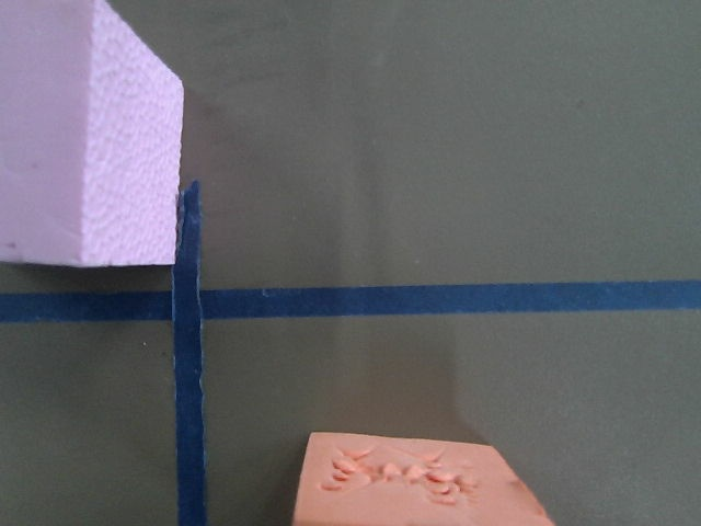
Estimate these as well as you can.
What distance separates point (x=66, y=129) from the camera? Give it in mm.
110 mm
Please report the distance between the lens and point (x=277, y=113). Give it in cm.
16.9 cm
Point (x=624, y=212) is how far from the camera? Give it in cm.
17.2 cm
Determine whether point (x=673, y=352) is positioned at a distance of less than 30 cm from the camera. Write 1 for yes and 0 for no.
1
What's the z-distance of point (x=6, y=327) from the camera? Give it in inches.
6.6 in
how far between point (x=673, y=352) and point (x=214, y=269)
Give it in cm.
15.8 cm
